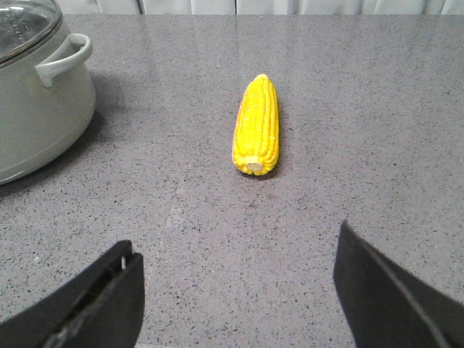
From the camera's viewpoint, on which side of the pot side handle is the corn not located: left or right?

Left.

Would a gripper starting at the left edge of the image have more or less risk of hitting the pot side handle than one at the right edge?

More.

